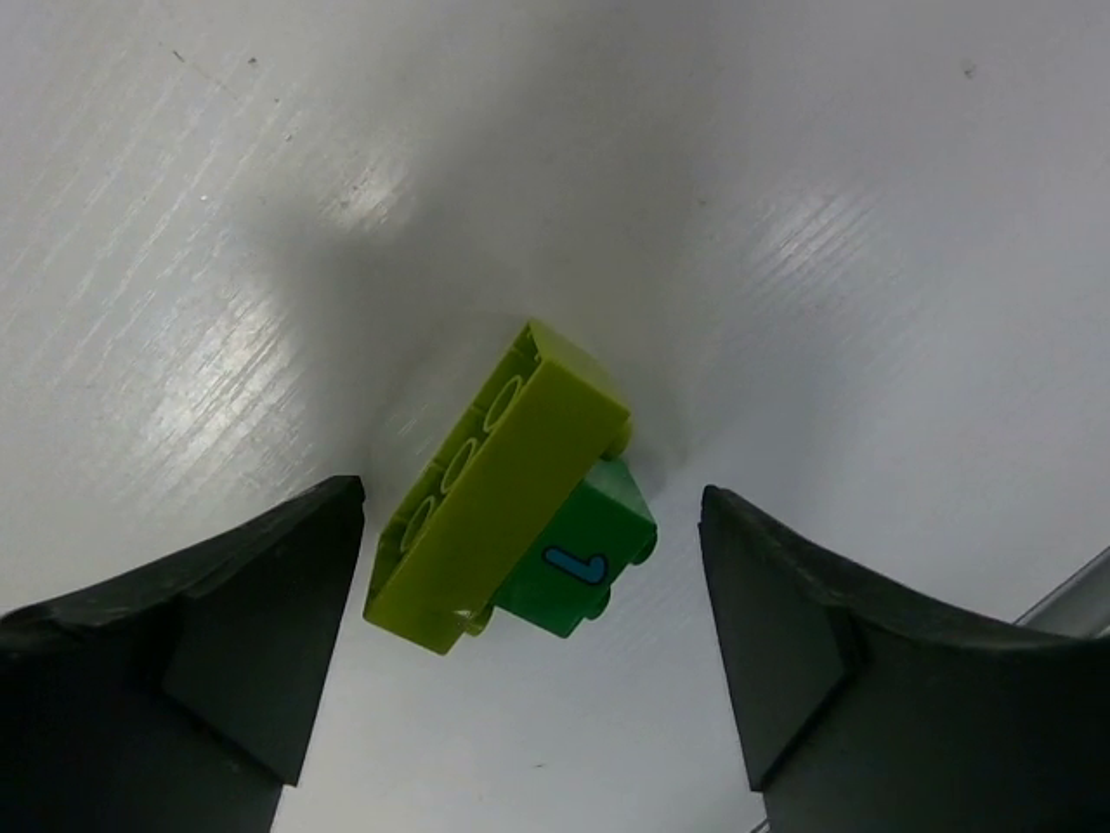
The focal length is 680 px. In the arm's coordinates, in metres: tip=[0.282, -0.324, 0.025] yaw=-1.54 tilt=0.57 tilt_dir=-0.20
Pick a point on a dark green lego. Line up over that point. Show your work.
Dark green lego: pixel (599, 533)
Spot straight below the gripper: (527, 498)
Gap right in the image ~ 0.012 m
Gap up in the image ~ 0.002 m
Image right, in the arm's axes = (cos(yaw), sin(yaw)) = (cos(-1.54), sin(-1.54)) = (0.031, -1.000)
Image up, in the arm's axes = (-sin(yaw), cos(yaw)) = (1.000, 0.031)
Move = gap right * image right + gap up * image up = 0.012 * (0.031, -1.000) + 0.002 * (1.000, 0.031) = (0.002, -0.012) m
Target = tip + move = (0.282, -0.324) + (0.002, -0.012) = (0.284, -0.336) m
Distance to move = sqrt(0.002**2 + (-0.012)**2) = 0.012 m
Lined up before moving (within 0.02 m)? 0.012 < 0.02, so yes
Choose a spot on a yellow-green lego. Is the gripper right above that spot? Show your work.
Yellow-green lego: pixel (548, 415)
Spot straight below the gripper: (527, 498)
Gap right in the image ~ 0.003 m
Gap up in the image ~ 0.026 m
Image right, in the arm's axes = (cos(yaw), sin(yaw)) = (cos(-1.54), sin(-1.54)) = (0.031, -1.000)
Image up, in the arm's axes = (-sin(yaw), cos(yaw)) = (1.000, 0.031)
Move = gap right * image right + gap up * image up = 0.003 * (0.031, -1.000) + 0.026 * (1.000, 0.031) = (0.026, -0.002) m
Target = tip + move = (0.282, -0.324) + (0.026, -0.002) = (0.308, -0.326) m
Distance to move = sqrt(0.026**2 + (-0.002)**2) = 0.026 m
Lined up (within 0.02 m)? 0.026 >= 0.02, so no
